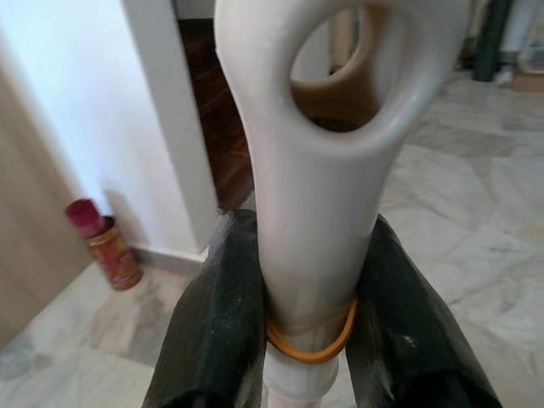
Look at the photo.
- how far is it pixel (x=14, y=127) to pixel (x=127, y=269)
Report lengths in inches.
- 18.6 inches
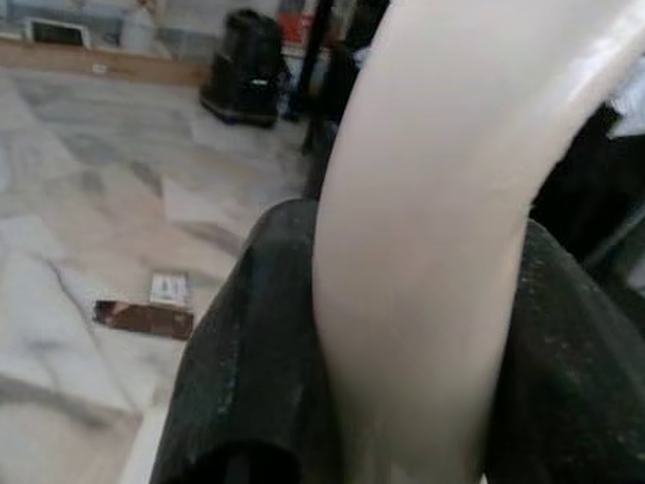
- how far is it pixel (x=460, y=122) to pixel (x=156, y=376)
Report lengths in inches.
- 40.9 inches
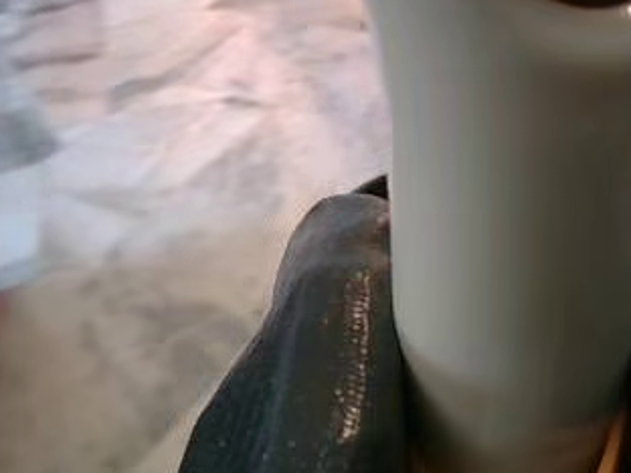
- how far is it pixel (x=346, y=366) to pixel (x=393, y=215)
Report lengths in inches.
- 0.5 inches
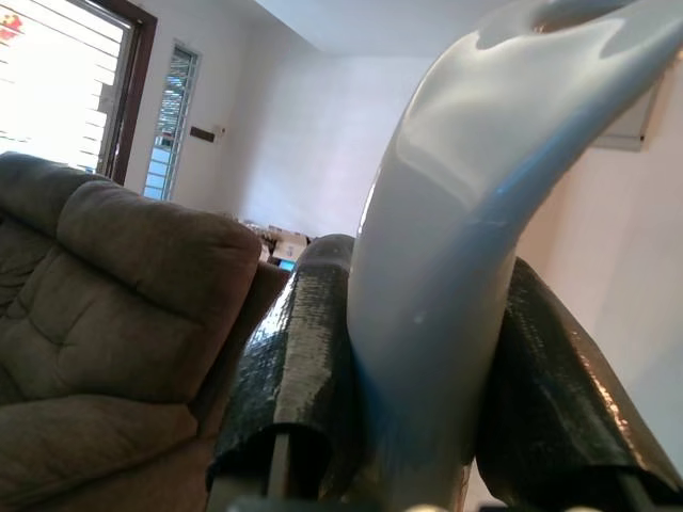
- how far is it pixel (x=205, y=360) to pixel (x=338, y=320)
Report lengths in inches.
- 33.4 inches
